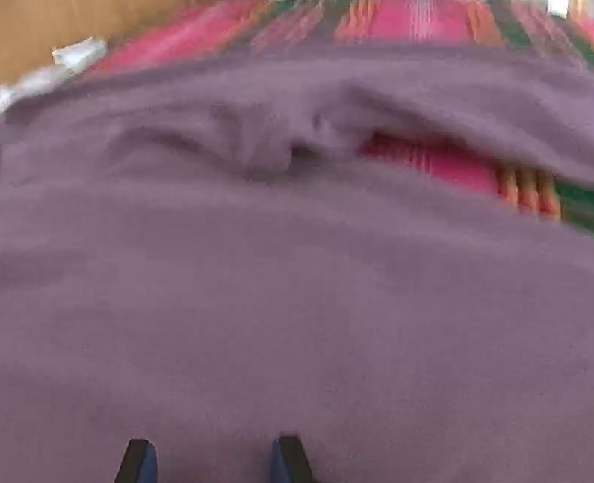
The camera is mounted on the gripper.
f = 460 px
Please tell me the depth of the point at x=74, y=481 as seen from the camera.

Approx. 11.7 centimeters.

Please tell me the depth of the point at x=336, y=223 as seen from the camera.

Approx. 18.7 centimeters.

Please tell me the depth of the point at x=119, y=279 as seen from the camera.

Approx. 17.9 centimeters.

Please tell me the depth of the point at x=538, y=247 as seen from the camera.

Approx. 16.8 centimeters.

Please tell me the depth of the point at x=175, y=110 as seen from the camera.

Approx. 28.0 centimeters.

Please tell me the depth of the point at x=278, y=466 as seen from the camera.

Approx. 10.1 centimeters.

